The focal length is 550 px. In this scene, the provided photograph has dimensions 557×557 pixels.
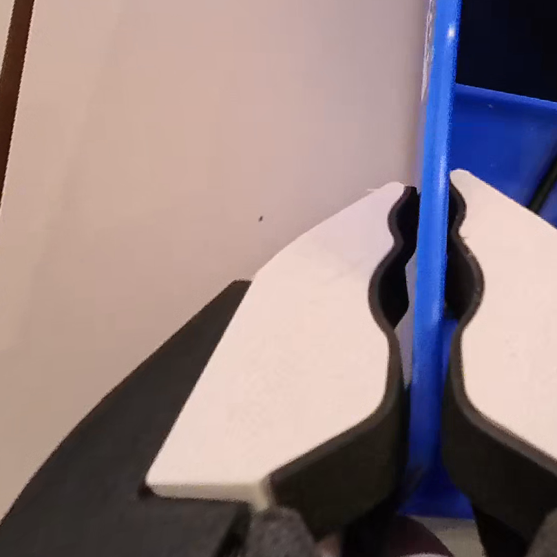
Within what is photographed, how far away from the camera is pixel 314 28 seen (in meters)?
0.24

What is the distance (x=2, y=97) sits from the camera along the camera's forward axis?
0.25 metres

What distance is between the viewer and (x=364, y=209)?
0.359 ft

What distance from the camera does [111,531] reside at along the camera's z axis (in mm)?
68

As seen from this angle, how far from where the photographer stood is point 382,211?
0.356ft

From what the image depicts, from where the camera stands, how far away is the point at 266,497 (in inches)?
2.66

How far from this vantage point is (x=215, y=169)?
8.90 inches
